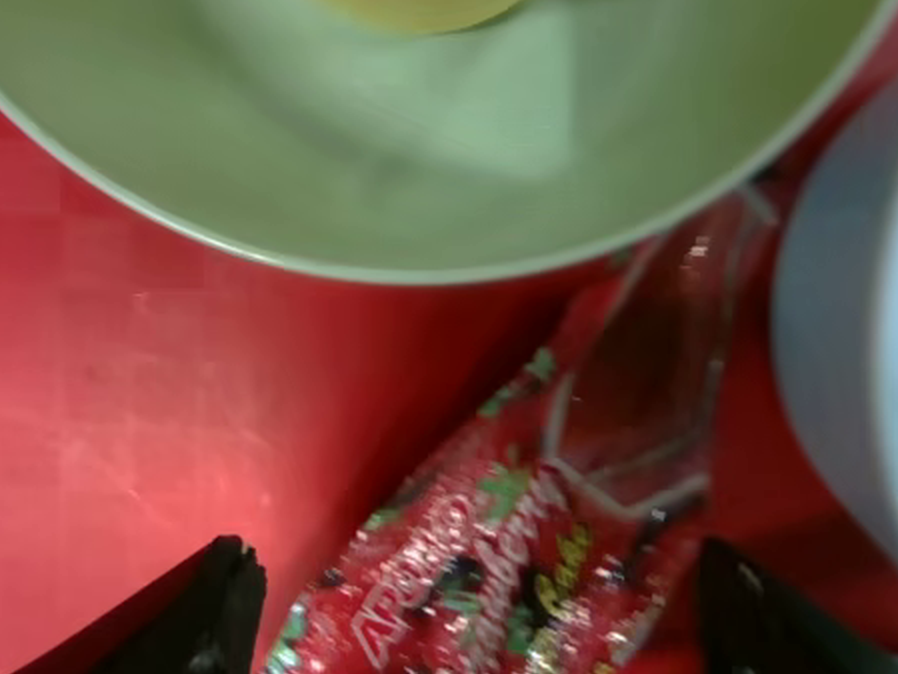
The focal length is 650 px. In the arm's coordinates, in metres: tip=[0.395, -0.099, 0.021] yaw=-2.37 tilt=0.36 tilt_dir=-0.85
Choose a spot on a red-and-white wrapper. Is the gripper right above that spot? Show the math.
Red-and-white wrapper: pixel (497, 559)
Going straight down, the gripper lands at: (470, 509)
Offset right in the picture ≈ 0.005 m
Offset up in the picture ≈ -0.011 m
Picture right, in the arm's axes = (cos(yaw), sin(yaw)) = (cos(-2.37), sin(-2.37)) = (-0.717, -0.697)
Picture up, in the arm's axes = (-sin(yaw), cos(yaw)) = (0.697, -0.717)
Move = offset right · picture right + offset up · picture up = 0.005 · (-0.717, -0.697) + (-0.011) · (0.697, -0.717) = (-0.011, 0.004) m
New position = tip + move = (0.395, -0.099) + (-0.011, 0.004) = (0.384, -0.095) m
Length of the move = √((-0.011)² + 0.004²) = 0.012 m
Lined up (within 0.02 m)? 0.012 < 0.02, so yes
